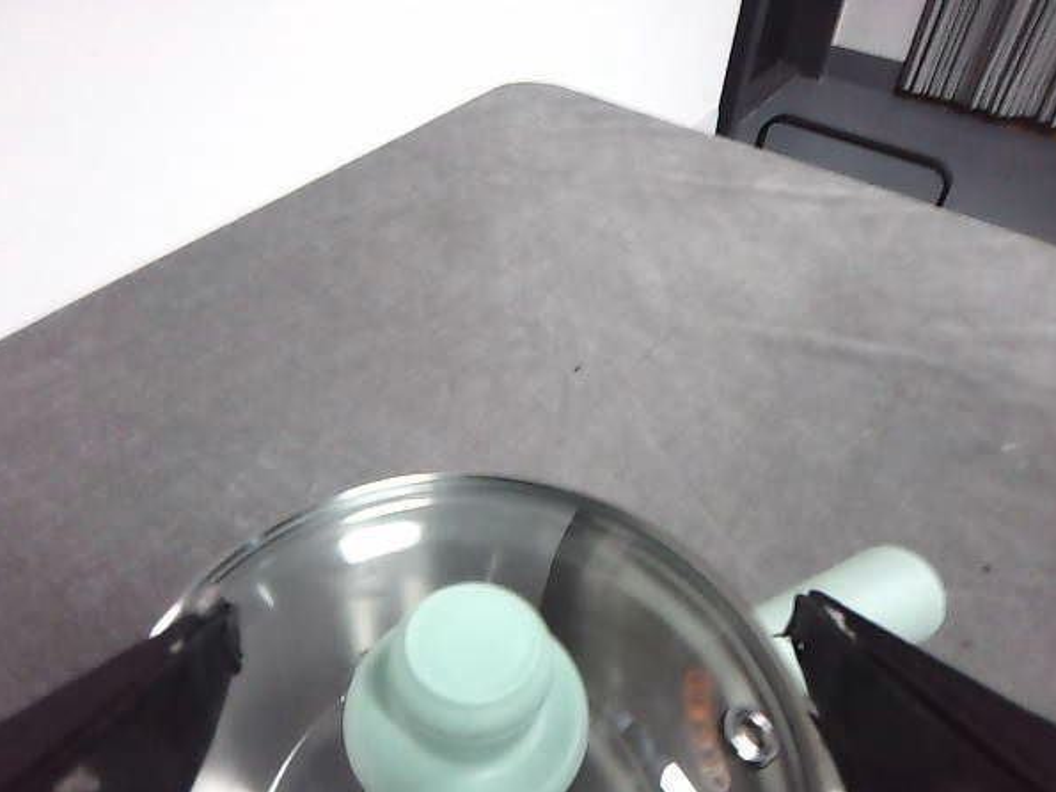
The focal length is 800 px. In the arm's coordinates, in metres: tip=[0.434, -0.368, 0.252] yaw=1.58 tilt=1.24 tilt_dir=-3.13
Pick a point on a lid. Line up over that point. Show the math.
Lid: at (700, 762)
Spot straight below the gripper: (523, 779)
Offset right in the image ≈ 0.040 m
Offset up in the image ≈ 0.018 m
Image right, in the arm's axes = (cos(yaw), sin(yaw)) = (cos(1.58), sin(1.58)) = (-0.009, 1.000)
Image up, in the arm's axes = (-sin(yaw), cos(yaw)) = (-1.000, -0.009)
Move = offset right * image right + offset up * image up = 0.040 * (-0.009, 1.000) + 0.018 * (-1.000, -0.009) = (-0.018, 0.040) m
Goal = tip + move = (0.434, -0.368) + (-0.018, 0.040) = (0.416, -0.328) m
Length of the move = sqrt((-0.018)^2 + 0.040^2) = 0.044 m
Already lined up (within 0.02 m)? 0.044 >= 0.02, so no
